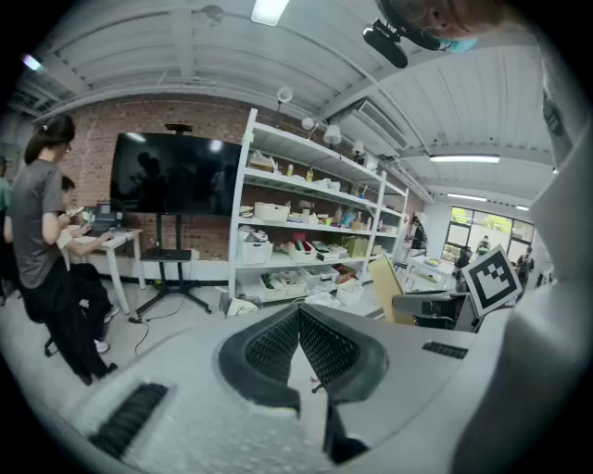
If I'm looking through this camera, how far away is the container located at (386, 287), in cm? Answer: 23.5
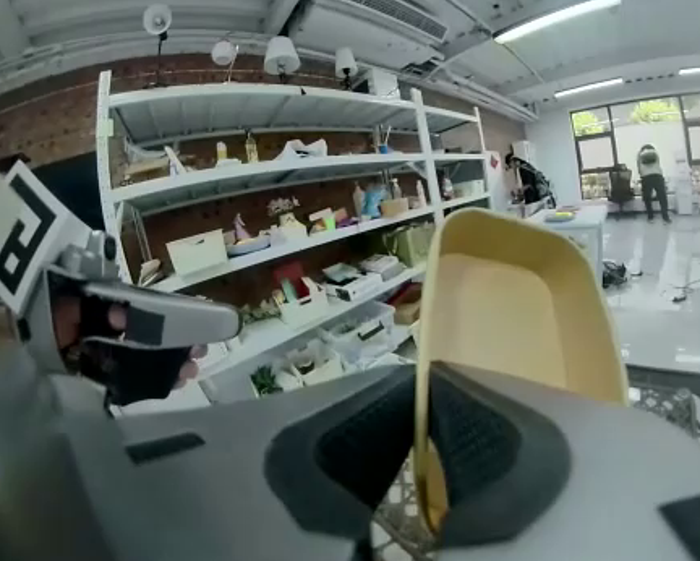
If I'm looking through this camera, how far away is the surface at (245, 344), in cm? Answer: 128.8
